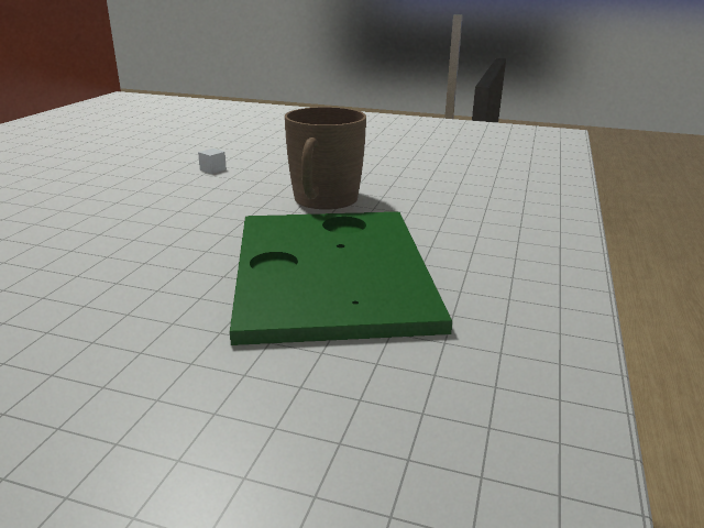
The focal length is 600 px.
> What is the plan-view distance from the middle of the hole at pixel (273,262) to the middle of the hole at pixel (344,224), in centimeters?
10
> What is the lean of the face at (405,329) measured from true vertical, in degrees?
1
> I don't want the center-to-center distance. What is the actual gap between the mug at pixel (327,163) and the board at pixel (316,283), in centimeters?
2
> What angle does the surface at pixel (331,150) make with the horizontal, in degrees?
87
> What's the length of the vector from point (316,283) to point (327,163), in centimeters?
19
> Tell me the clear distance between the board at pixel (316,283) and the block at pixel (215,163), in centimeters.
18
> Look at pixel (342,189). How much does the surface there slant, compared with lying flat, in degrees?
82
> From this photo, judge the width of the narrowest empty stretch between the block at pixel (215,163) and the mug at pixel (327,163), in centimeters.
13
